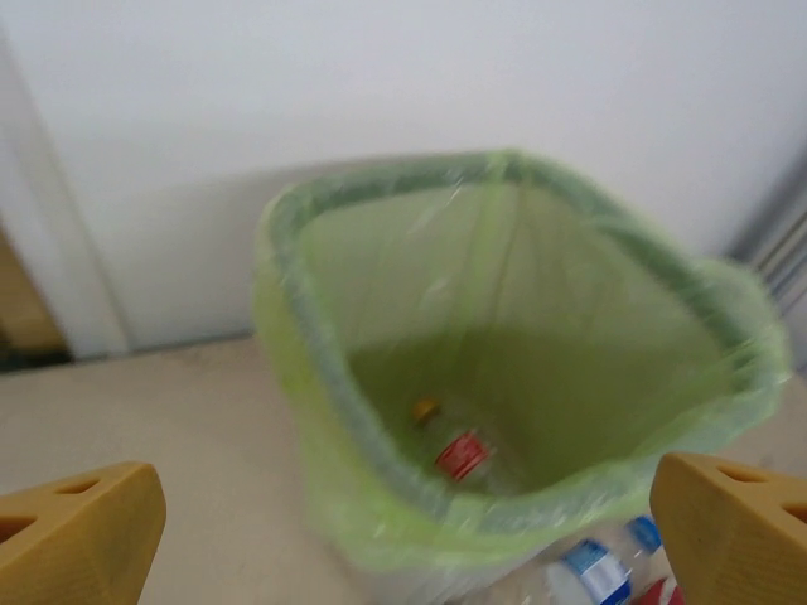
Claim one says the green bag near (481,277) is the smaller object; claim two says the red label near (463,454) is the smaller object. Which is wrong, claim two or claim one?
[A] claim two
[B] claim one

[B]

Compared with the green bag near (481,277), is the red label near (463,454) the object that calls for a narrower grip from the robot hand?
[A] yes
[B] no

[A]

